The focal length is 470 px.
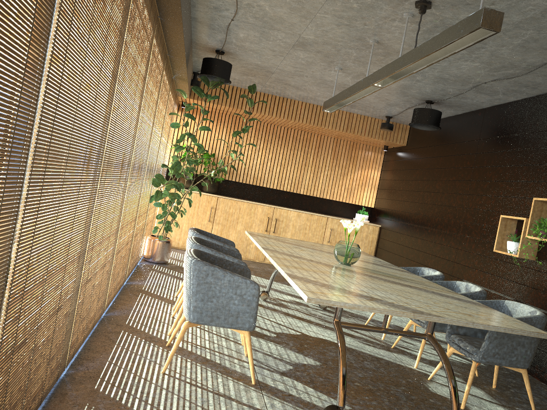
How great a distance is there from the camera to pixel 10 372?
216 centimetres

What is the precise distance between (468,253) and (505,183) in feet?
3.97

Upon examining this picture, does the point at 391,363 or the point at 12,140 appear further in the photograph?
the point at 391,363

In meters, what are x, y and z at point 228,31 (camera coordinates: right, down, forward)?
(-0.58, -2.25, 6.13)

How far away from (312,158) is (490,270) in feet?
17.2

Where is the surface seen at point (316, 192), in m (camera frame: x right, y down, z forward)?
(1.00, -0.29, 11.03)

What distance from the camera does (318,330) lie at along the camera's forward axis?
18.9ft

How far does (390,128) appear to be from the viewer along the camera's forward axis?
9480 mm

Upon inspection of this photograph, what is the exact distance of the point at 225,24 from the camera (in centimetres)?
591

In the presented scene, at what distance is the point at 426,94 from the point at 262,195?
476 centimetres

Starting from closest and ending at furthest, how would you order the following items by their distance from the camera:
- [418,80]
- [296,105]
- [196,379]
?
[196,379]
[418,80]
[296,105]

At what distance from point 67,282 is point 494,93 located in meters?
6.08

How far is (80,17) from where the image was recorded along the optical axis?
2.22 m

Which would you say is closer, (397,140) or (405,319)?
(405,319)

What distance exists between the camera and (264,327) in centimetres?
547

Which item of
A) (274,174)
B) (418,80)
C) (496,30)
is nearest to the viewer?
(496,30)

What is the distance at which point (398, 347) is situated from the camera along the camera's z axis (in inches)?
224

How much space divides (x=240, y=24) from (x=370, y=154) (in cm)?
612

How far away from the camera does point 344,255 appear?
5029 millimetres

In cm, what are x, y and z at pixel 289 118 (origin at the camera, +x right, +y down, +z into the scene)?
(33, -176, 968)

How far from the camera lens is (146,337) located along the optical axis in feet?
14.6

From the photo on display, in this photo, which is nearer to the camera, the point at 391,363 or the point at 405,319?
the point at 391,363

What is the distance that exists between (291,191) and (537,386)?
6.67 m
